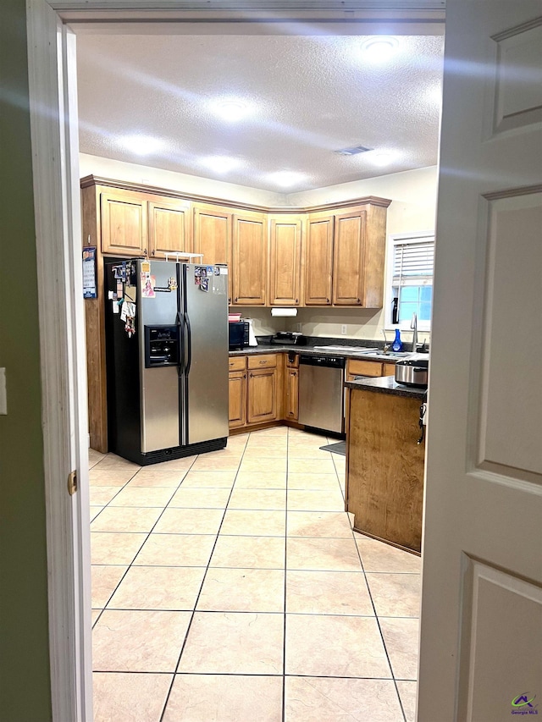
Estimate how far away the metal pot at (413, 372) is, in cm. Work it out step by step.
Edge pixels: (394, 374), (428, 374)
Actual size ≈ 19.2 cm
Size in pixels = 428 - 394 = 34 px
Focal length ≈ 480 px
Depth = focal length · actual size / size in pixels = 480 · 19.2 / 34 = 271.1 cm
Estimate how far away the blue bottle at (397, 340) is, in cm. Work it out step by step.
Edge pixels: (398, 328), (396, 351)
Actual size ≈ 23.7 cm
Size in pixels = √((398 - 396)² + (351 - 328)²) = 23 px
Depth = focal length · actual size / size in pixels = 480 · 23.7 / 23 = 494.6 cm
